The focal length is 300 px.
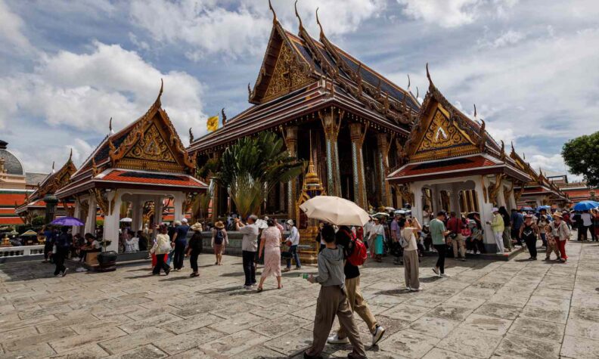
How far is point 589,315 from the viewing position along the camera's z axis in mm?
3789

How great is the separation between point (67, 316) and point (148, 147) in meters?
7.55

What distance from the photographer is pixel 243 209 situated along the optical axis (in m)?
11.9

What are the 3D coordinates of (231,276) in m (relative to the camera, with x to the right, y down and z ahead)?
(-1.59, 2.30, 7.10)

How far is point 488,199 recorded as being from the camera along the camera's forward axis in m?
8.96

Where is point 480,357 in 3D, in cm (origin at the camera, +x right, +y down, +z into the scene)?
(167, 164, 278)

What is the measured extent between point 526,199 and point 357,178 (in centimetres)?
1637

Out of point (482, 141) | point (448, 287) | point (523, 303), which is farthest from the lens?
point (482, 141)

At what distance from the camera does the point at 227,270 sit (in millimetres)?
8102

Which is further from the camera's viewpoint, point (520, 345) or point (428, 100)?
point (428, 100)

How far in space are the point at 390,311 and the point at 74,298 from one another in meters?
5.49

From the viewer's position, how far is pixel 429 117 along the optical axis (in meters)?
10.5

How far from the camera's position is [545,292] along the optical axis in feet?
16.2

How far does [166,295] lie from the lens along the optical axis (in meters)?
5.43

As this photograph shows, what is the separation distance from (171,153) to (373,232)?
7.95 metres

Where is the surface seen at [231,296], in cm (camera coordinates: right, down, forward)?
(-118, 204, 525)

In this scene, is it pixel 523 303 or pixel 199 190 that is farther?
pixel 199 190

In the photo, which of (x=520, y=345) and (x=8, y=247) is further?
(x=8, y=247)

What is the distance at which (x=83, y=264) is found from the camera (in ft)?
30.4

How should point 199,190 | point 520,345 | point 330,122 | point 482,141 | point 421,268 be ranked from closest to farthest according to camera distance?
1. point 520,345
2. point 421,268
3. point 482,141
4. point 199,190
5. point 330,122

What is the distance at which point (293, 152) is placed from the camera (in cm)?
1530

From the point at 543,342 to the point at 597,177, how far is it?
37921 millimetres

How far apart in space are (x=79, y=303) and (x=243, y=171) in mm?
7478
